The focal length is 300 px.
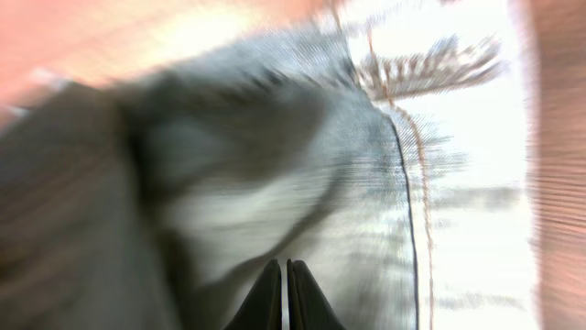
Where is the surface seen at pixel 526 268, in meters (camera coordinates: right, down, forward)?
(0.083, 0.037, 0.104)

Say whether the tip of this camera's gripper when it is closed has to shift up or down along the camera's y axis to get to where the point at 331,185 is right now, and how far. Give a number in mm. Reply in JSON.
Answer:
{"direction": "up", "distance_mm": 25}

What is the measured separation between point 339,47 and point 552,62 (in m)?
0.068

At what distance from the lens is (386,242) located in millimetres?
129

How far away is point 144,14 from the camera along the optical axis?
16.4 cm

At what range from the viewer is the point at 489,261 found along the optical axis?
0.109 metres

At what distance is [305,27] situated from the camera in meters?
0.123

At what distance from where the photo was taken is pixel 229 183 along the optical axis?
0.168 meters

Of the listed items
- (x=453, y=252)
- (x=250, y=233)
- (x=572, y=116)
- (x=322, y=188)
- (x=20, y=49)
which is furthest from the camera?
(x=20, y=49)

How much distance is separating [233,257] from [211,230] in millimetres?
20

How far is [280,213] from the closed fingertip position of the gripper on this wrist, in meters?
0.060

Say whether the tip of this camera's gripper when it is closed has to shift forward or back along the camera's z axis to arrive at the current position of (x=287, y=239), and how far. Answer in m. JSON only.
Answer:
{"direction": "forward", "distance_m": 0.060}

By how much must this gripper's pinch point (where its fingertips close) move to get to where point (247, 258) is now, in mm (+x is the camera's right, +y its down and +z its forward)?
(-24, 19, 75)

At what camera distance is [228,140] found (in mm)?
162

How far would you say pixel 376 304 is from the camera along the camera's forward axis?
0.140 metres

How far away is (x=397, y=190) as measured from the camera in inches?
4.87

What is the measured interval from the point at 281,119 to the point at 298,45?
0.115 ft

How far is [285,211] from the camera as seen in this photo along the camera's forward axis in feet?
0.500

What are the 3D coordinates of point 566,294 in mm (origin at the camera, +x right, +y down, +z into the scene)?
(94, 44, 100)

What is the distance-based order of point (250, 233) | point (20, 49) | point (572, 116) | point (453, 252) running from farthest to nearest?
point (20, 49) → point (250, 233) → point (453, 252) → point (572, 116)

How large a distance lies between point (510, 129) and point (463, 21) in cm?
3.8

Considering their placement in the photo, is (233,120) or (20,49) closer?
(233,120)

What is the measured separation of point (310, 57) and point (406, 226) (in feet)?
0.268

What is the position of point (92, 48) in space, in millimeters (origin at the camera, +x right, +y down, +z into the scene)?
(-130, -76, 194)

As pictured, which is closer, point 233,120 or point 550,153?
point 550,153

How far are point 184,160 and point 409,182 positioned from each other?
127mm

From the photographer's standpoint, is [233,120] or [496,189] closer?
[496,189]
